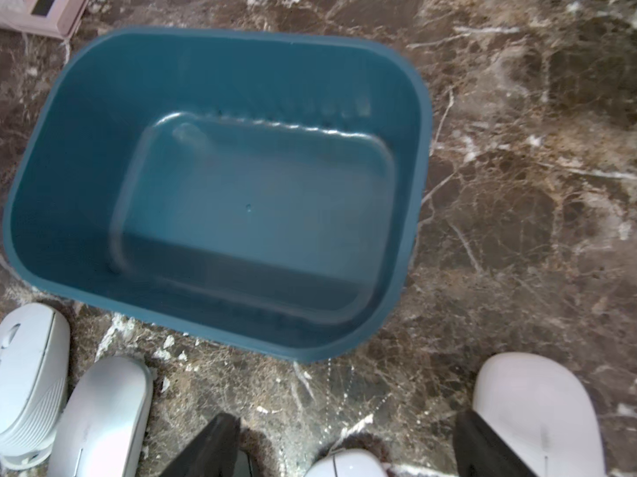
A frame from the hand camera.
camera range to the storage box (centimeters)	19.8
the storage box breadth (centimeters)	16.7
